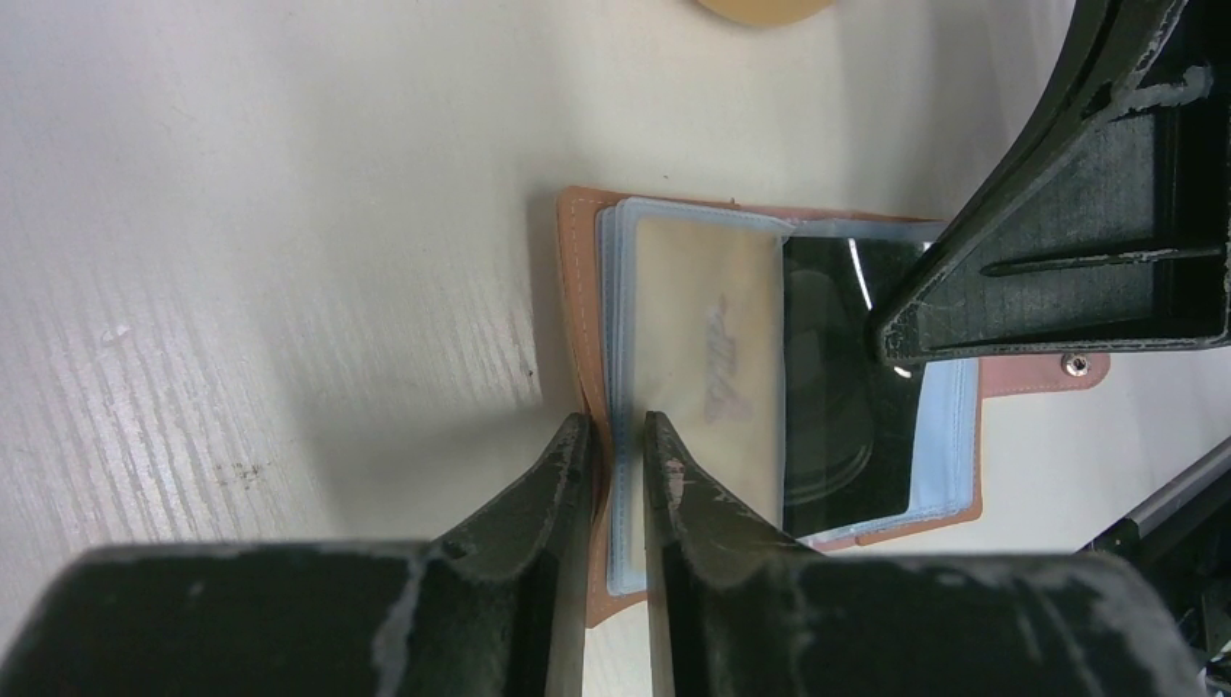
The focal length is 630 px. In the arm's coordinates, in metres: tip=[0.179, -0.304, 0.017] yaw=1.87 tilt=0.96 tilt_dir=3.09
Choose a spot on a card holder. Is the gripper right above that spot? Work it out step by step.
Card holder: pixel (577, 305)
Spot straight below the gripper: (614, 427)
Offset right in the image ~ -0.009 m
Offset up in the image ~ 0.029 m
Image right, in the arm's axes = (cos(yaw), sin(yaw)) = (cos(1.87), sin(1.87)) = (-0.295, 0.956)
Image up, in the arm's axes = (-sin(yaw), cos(yaw)) = (-0.956, -0.295)
Move = offset right * image right + offset up * image up = -0.009 * (-0.295, 0.956) + 0.029 * (-0.956, -0.295) = (-0.025, -0.017) m
Target = tip + move = (0.179, -0.304) + (-0.025, -0.017) = (0.154, -0.321) m
Distance to move = sqrt((-0.025)**2 + (-0.017)**2) = 0.030 m
Lined up (within 0.02 m)? 0.030 >= 0.02, so no
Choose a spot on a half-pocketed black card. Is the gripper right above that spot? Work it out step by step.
Half-pocketed black card: pixel (833, 437)
Spot straight below the gripper: (614, 427)
Offset right in the image ~ 0.070 m
Offset up in the image ~ -0.007 m
Image right, in the arm's axes = (cos(yaw), sin(yaw)) = (cos(1.87), sin(1.87)) = (-0.295, 0.956)
Image up, in the arm's axes = (-sin(yaw), cos(yaw)) = (-0.956, -0.295)
Move = offset right * image right + offset up * image up = 0.070 * (-0.295, 0.956) + (-0.007) * (-0.956, -0.295) = (-0.014, 0.069) m
Target = tip + move = (0.179, -0.304) + (-0.014, 0.069) = (0.165, -0.235) m
Distance to move = sqrt((-0.014)**2 + 0.069**2) = 0.070 m
Lined up (within 0.02 m)? 0.070 >= 0.02, so no
